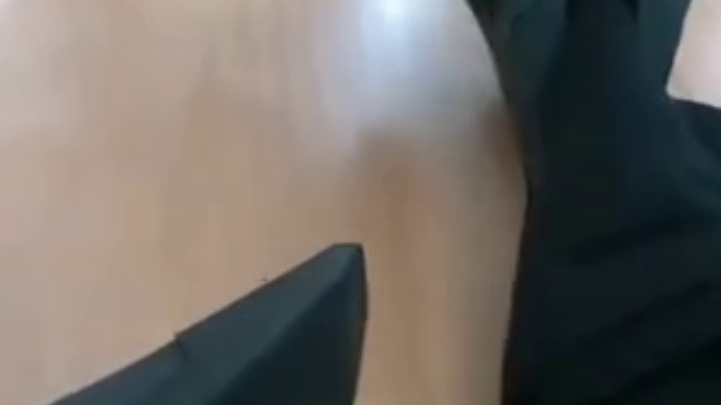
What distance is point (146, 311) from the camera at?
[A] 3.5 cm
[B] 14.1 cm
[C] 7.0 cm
[B]
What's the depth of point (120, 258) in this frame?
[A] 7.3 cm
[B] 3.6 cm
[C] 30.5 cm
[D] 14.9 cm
[D]
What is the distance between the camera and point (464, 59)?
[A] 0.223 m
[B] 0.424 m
[A]
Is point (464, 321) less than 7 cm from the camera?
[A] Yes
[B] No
[B]
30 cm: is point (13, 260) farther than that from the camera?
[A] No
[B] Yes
[A]
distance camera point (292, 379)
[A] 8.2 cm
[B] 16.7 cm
[A]
